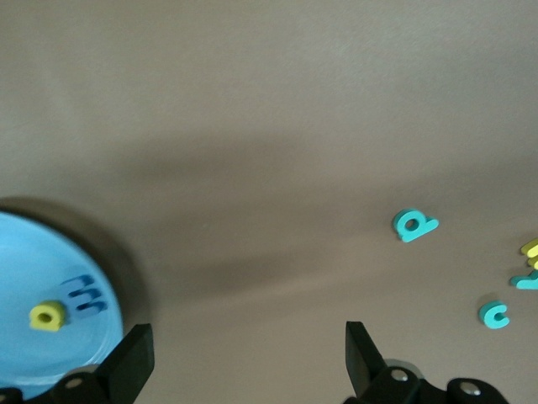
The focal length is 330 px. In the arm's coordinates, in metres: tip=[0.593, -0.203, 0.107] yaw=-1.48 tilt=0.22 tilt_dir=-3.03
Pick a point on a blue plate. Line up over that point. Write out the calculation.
Blue plate: pixel (34, 262)
Going straight down, the gripper lands at: (258, 238)
Error right in the picture ≈ -0.189 m
Error up in the picture ≈ -0.014 m
Picture right, in the arm's axes = (cos(yaw), sin(yaw)) = (cos(-1.48), sin(-1.48)) = (0.091, -0.996)
Picture up, in the arm's axes = (-sin(yaw), cos(yaw)) = (0.996, 0.091)
Move = error right * picture right + error up * picture up = -0.189 * (0.091, -0.996) + (-0.014) * (0.996, 0.091) = (-0.031, 0.187) m
New position = tip + move = (0.593, -0.203) + (-0.031, 0.187) = (0.562, -0.016) m
Length of the move = sqrt((-0.031)^2 + 0.187^2) = 0.190 m
Lined up before moving (within 0.02 m)? 0.190 >= 0.02, so no
